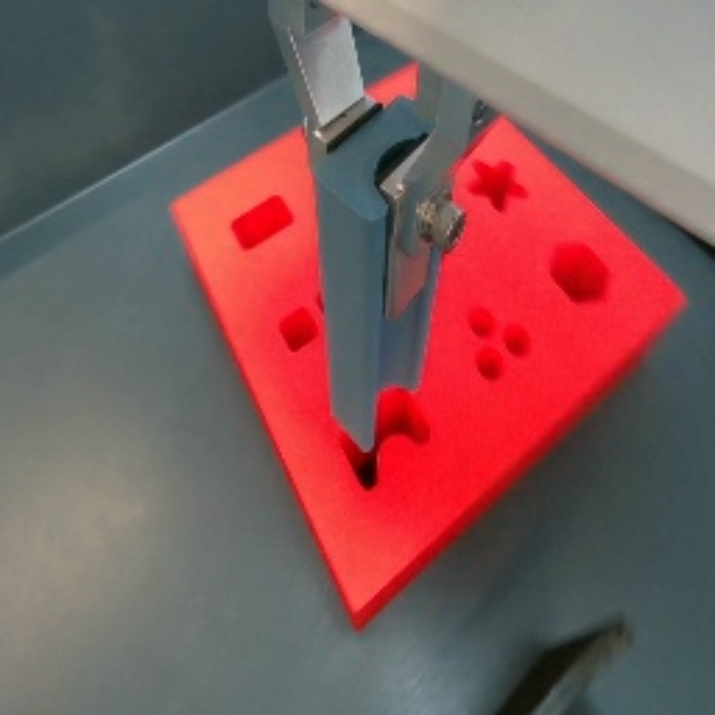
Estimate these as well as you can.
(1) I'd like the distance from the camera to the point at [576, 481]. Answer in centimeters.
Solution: 25.6cm
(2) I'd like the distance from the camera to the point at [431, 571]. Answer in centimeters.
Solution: 23.9cm
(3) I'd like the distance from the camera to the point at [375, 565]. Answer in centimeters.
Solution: 19.3cm
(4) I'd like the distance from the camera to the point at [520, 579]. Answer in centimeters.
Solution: 23.6cm
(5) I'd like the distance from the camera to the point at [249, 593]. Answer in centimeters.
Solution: 23.7cm
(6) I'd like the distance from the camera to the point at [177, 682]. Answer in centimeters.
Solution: 22.0cm
